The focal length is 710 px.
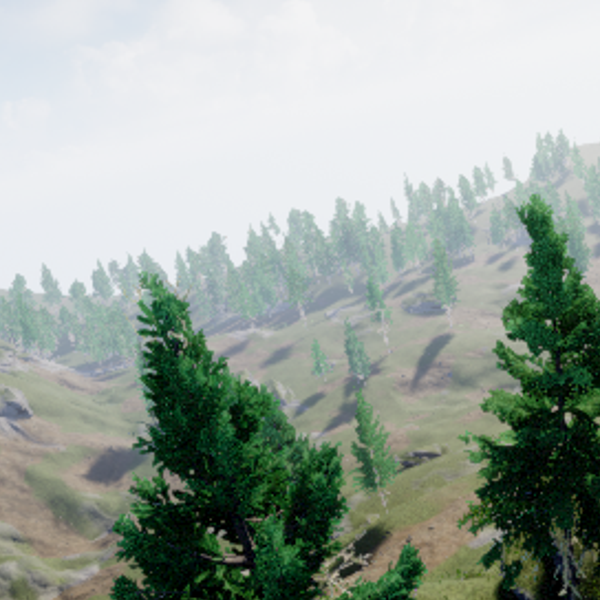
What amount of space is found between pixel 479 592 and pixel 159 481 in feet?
55.2

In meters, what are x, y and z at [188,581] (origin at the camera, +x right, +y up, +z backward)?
(-1.39, -3.57, -9.35)

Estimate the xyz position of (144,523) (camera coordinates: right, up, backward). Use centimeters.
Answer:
(-198, -286, -943)

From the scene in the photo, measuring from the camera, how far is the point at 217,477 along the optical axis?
372 inches

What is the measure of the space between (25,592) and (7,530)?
12.4 meters

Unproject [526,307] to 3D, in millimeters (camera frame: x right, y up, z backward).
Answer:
(5279, -129, -16131)

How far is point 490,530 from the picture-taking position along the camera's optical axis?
4669 centimetres

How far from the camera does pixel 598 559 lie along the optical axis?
15.8 metres

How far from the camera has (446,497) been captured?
55681mm

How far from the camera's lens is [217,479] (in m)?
9.01

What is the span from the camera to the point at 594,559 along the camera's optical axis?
639 inches

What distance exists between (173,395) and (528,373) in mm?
9753

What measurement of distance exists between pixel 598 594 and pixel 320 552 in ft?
27.8

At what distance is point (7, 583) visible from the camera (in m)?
68.1

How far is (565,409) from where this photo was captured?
16.4 meters

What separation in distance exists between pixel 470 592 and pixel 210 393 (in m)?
17.7

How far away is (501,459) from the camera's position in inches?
614
